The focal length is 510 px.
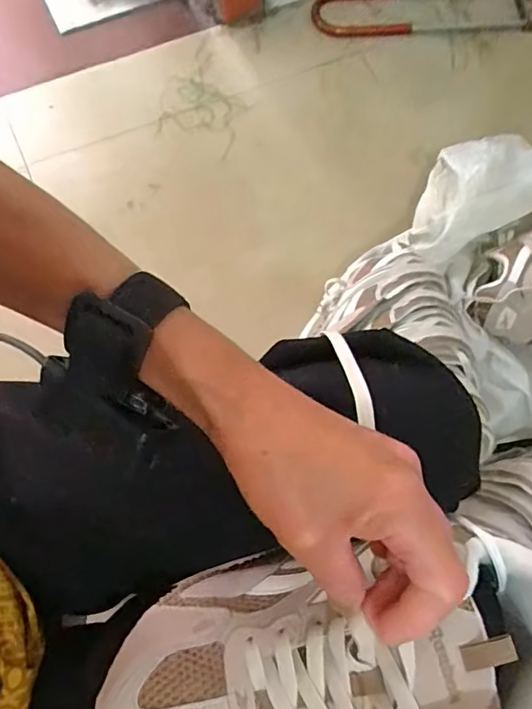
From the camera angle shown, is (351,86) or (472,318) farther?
(351,86)

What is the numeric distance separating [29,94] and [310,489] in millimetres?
953

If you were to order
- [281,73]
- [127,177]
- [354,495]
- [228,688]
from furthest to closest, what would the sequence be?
[281,73] > [127,177] > [228,688] > [354,495]

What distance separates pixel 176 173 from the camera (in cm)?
84.4

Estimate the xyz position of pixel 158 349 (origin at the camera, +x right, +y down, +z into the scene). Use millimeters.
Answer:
(-43, -1, 202)

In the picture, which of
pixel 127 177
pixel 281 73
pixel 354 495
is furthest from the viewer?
pixel 281 73

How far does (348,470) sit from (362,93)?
0.90 m

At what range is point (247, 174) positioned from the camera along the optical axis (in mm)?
861

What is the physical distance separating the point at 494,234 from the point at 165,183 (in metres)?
0.49

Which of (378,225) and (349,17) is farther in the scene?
(349,17)

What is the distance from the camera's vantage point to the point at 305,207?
2.774ft

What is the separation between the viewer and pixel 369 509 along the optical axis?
0.609 ft

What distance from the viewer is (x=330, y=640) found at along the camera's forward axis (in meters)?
0.23

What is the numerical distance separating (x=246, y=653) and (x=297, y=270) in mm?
634

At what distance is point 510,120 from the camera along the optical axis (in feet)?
3.06

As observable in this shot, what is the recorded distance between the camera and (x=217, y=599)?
0.879 ft

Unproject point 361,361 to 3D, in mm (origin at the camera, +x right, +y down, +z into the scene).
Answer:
(57, 5, 317)

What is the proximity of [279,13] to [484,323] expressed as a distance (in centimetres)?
68.3

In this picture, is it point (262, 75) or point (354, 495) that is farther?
point (262, 75)

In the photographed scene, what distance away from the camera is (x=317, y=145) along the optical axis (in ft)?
2.94

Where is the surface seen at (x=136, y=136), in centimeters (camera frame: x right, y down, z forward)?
(-21.1, -34.9, 85.7)

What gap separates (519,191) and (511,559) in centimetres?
53.2

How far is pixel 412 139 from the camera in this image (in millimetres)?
924
